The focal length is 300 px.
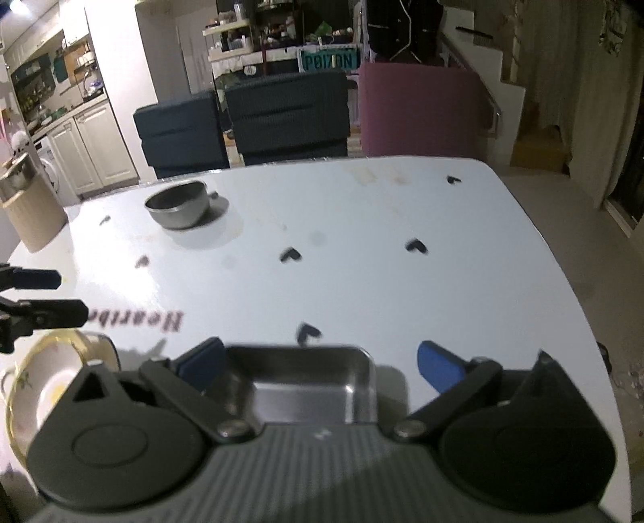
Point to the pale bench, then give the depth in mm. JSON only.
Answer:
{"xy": [362, 282], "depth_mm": 307}

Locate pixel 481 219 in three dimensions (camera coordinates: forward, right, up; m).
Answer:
(0.358, 0.210, 0.074)

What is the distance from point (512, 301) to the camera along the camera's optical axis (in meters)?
0.27

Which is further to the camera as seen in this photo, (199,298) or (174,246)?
(174,246)

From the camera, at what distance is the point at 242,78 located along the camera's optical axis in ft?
4.93

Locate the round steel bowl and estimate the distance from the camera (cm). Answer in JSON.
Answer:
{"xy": [178, 209], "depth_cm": 36.5}

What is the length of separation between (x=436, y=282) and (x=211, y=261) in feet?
0.85

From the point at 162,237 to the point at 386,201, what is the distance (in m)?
0.33

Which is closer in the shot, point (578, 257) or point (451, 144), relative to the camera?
point (578, 257)

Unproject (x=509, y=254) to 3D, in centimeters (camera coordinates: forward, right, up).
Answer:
(31.3, 22.4, 2.5)

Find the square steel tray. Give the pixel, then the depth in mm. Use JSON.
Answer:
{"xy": [309, 382], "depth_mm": 235}

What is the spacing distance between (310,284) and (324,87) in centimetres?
68.6

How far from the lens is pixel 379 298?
292 mm

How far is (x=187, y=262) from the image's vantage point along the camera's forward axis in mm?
350

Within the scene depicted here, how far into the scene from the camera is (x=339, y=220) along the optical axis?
0.38m

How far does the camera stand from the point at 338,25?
1416mm

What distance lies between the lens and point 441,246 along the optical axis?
13.04 inches

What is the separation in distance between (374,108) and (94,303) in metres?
1.49

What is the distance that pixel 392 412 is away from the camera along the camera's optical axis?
8.49 inches

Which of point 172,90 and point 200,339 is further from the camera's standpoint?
point 172,90
